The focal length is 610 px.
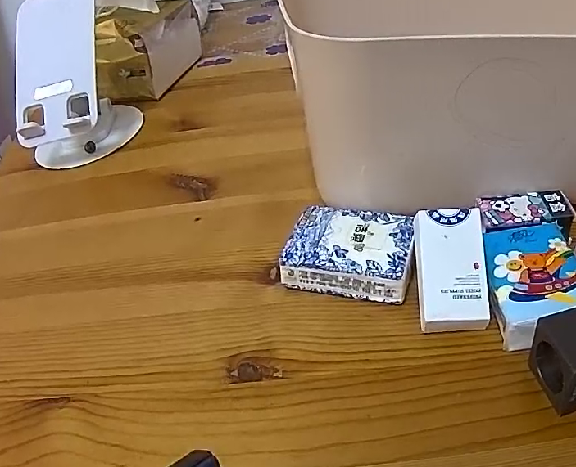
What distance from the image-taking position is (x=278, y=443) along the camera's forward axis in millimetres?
243

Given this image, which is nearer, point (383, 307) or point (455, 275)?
point (455, 275)

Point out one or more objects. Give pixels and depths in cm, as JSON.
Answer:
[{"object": "beige plastic bin", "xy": [531, 106], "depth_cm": 28.4}, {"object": "blue-patterned box", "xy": [346, 255], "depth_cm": 29.4}, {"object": "white phone stand", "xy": [60, 74], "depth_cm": 41.7}, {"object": "tissue box", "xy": [150, 45], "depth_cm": 49.3}, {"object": "bear-print pack", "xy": [543, 282], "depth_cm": 26.2}, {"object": "white box", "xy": [451, 270], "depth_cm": 27.6}]

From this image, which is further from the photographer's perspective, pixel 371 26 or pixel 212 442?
pixel 371 26

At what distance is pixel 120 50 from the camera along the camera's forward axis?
1.613 feet

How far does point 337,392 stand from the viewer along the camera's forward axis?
259mm

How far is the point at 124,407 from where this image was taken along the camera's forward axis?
270mm

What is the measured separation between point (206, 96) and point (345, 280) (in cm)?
27.3

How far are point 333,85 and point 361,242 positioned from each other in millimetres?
78

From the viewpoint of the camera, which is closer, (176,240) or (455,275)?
(455,275)

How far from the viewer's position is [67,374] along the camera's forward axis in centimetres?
29.1

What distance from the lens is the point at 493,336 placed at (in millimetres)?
269

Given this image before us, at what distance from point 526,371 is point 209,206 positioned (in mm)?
217

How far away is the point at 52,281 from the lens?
0.35 metres

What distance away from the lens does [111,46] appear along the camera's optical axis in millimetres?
493

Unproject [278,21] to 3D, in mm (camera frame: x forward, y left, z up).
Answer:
(634, 17, 228)

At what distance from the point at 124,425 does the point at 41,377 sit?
0.205ft

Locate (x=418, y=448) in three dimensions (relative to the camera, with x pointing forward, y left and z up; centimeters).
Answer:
(23.1, -5.1, -8.6)
